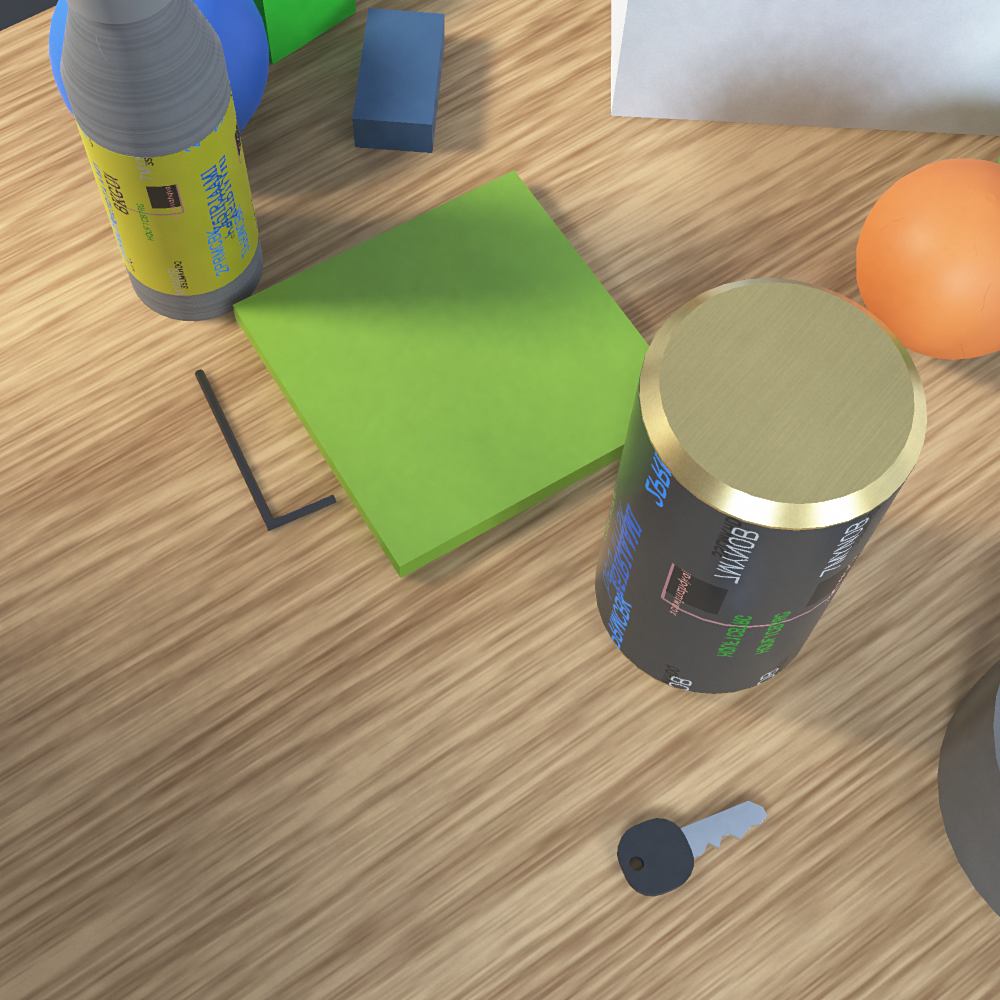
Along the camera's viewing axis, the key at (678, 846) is 40.5 cm out.
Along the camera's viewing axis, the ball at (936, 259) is 43.4 cm out.
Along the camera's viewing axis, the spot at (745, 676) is 41.2 cm out.
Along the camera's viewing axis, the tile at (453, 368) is 46.4 cm out.
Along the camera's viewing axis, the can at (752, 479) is 32.2 cm out.
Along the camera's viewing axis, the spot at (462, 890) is 40.1 cm out.
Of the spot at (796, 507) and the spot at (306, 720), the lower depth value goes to the spot at (796, 507).
